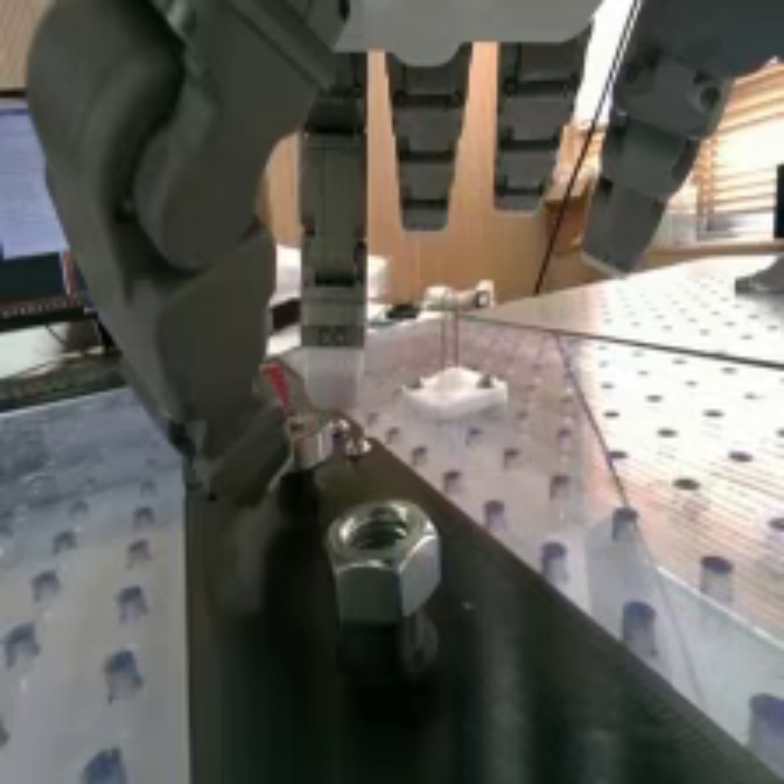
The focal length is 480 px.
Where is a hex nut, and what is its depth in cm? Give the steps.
Location: (386, 558)
Edge pixels: (330, 563), (439, 563)
Size in pixels = 439 - 330 = 109 px
Physical size ~ 1.8 cm
Depth = focal length * physical size / size in pixels = 480 * 1.8 / 109 = 7.9 cm
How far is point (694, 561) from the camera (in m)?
0.108
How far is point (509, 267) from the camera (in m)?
3.172
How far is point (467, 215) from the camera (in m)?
2.979
